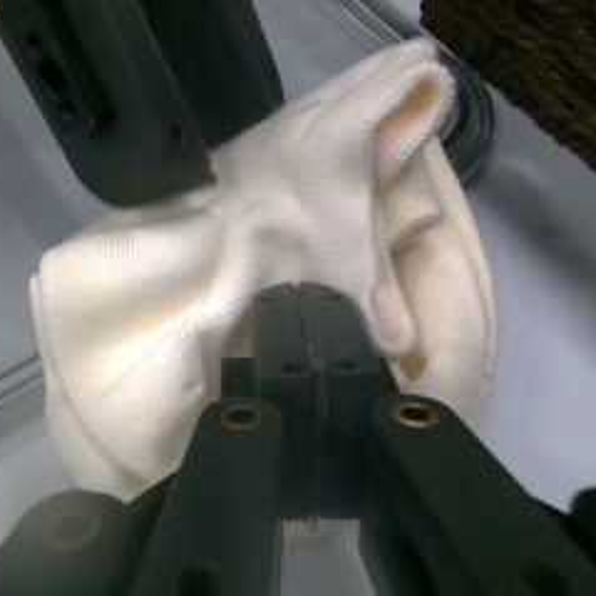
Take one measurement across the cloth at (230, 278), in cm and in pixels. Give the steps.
Real size ≈ 7.7 cm
Endpoints: (35, 322), (472, 224)
Size in the image = √((472 − 35)² + (322 − 224)²) = 448 px
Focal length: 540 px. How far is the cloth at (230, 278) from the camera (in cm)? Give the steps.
Depth = focal length × real size ÷ size in the image = 540 × 7.7 ÷ 448 = 9.3 cm
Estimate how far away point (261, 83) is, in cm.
11.9
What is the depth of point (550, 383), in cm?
11.4
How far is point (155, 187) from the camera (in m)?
0.10
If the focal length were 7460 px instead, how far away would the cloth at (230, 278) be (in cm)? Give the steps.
Depth = focal length × real size ÷ size in the image = 7460 × 7.7 ÷ 448 = 128.2 cm
